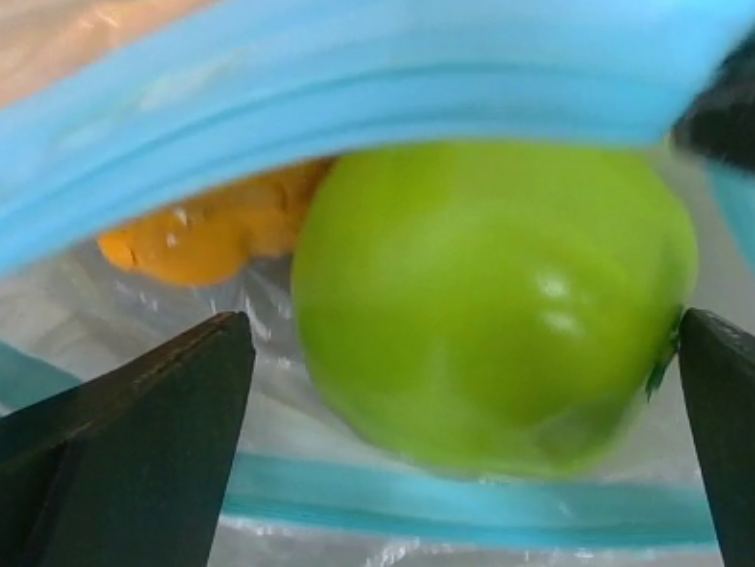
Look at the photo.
[request] Is the width of the round green fruit located at (492, 291) larger than 0.2 m? True or false?
[reply] false
[request] Considering only horizontal position, should the round green fruit located at (492, 291) be moved right or left to be centred in the frame?
[reply] left
